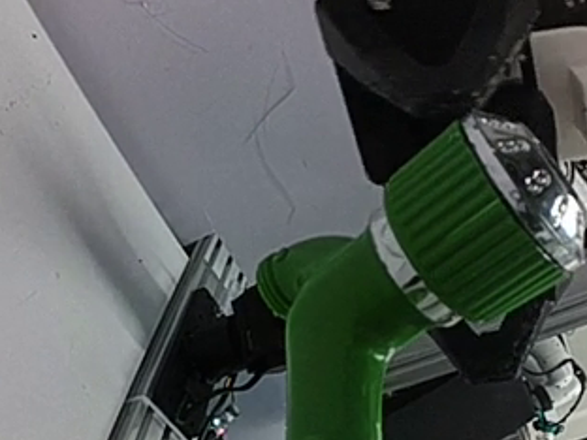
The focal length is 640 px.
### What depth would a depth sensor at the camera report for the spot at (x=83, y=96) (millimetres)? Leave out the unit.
731

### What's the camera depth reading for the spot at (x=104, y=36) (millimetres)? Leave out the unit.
724

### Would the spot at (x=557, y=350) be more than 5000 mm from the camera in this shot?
No

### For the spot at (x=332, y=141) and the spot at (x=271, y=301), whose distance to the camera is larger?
spot at (x=332, y=141)

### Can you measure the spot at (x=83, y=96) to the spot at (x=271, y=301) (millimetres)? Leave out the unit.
341

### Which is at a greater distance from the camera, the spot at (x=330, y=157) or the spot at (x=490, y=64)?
spot at (x=330, y=157)

